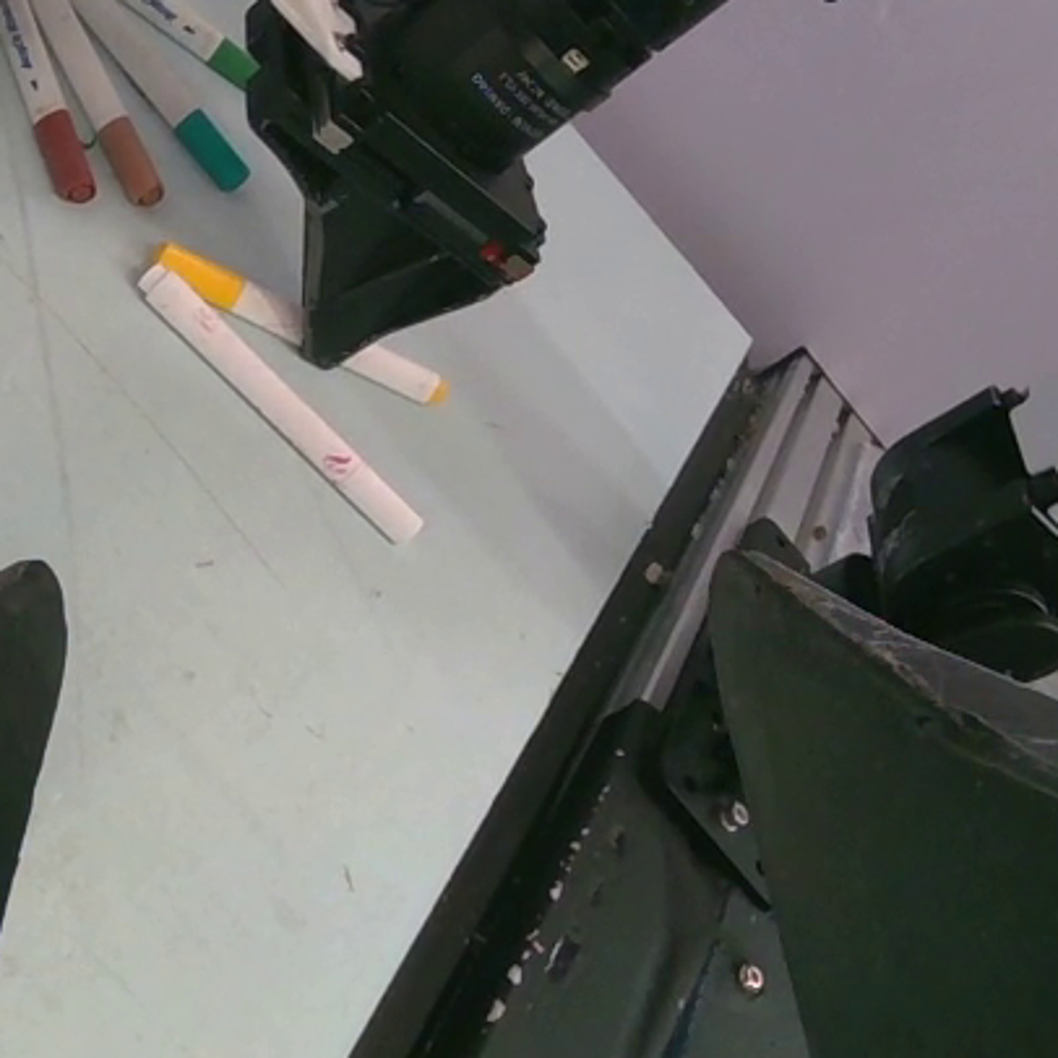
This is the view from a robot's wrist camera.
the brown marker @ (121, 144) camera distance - 38.3 cm
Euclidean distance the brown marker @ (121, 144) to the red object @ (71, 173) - 2.9 cm
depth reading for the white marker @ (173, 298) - 36.5 cm
